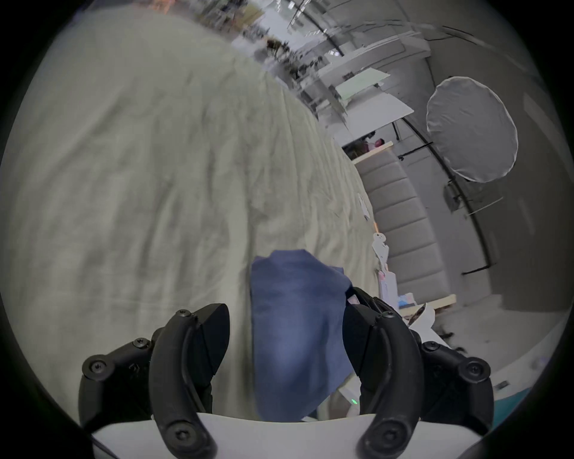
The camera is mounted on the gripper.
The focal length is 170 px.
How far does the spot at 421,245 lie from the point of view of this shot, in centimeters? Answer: 78.2cm.
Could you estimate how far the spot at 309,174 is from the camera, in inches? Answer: 15.0in.
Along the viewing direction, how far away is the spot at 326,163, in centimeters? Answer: 56.5cm.
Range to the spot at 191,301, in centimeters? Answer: 10.6cm.
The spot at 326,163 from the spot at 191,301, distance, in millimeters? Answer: 582mm.
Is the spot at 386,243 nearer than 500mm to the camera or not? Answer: No.
